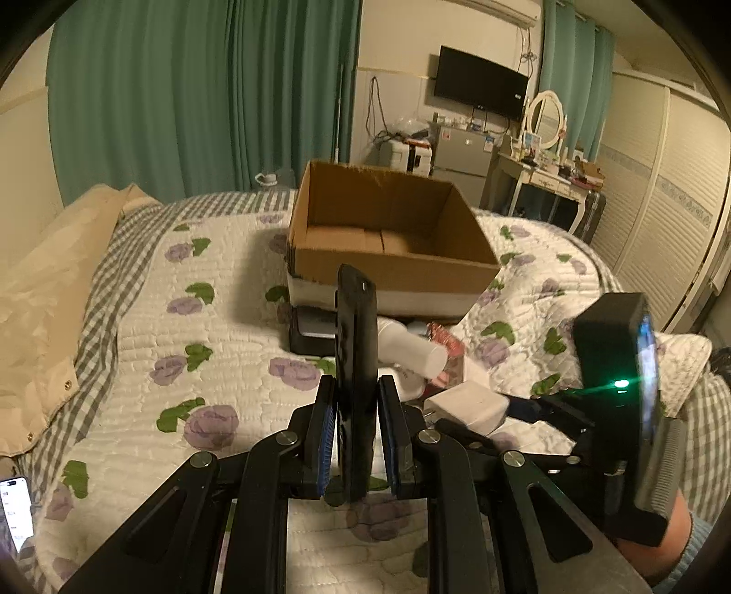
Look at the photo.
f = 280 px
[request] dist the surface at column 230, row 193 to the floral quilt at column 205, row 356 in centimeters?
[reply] 42.0 cm.
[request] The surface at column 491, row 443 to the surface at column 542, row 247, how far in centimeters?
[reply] 45.5 cm.
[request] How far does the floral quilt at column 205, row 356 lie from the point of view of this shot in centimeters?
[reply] 24.7 cm.
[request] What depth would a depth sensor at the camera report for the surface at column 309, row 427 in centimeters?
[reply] 8.1 cm.
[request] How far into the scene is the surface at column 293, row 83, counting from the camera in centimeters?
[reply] 151.8 cm.
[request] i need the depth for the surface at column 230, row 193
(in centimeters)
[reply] 52.0 cm.
